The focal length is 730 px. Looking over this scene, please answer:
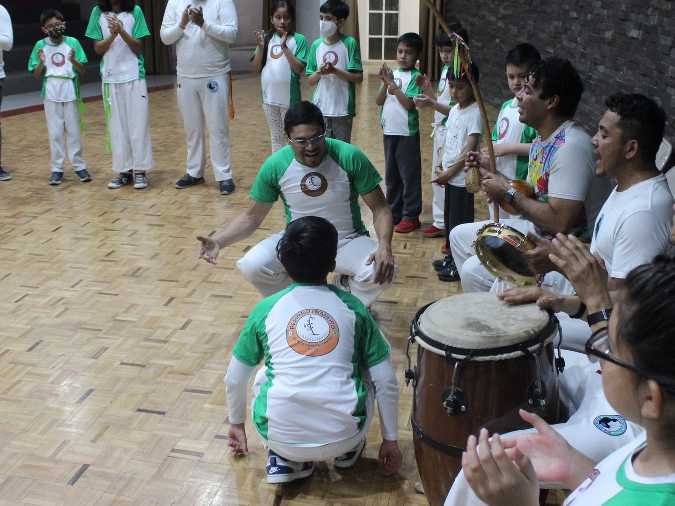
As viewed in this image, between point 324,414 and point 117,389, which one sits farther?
point 117,389

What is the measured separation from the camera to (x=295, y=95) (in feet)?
18.2

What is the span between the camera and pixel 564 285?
110 inches

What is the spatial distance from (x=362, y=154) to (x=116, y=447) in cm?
155

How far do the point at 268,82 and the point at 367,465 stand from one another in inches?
146

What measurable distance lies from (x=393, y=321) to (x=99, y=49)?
342 cm

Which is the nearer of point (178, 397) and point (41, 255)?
point (178, 397)

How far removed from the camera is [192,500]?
2.32m

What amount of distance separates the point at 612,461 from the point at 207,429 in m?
1.78

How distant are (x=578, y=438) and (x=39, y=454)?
5.95 feet

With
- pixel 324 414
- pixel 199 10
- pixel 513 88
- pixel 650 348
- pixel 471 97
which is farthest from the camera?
pixel 199 10

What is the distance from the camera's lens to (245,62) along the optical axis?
14.1 meters

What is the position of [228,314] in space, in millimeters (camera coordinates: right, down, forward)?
(-542, 305, 3611)

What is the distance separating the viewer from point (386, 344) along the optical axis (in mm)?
2374

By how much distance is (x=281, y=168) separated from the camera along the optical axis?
10.7 ft

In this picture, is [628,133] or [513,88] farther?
[513,88]

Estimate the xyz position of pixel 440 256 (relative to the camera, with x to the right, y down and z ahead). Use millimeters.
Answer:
(621, 19, 4371)

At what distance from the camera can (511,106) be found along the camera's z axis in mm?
3615

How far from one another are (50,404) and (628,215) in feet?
7.35

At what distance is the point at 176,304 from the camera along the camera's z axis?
373 cm

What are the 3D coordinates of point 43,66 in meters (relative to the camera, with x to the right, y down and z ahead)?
(-2.33, -1.48, 5.74)

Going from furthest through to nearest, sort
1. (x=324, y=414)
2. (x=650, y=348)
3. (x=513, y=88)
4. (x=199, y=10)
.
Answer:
(x=199, y=10)
(x=513, y=88)
(x=324, y=414)
(x=650, y=348)

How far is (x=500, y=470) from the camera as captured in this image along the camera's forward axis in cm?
116
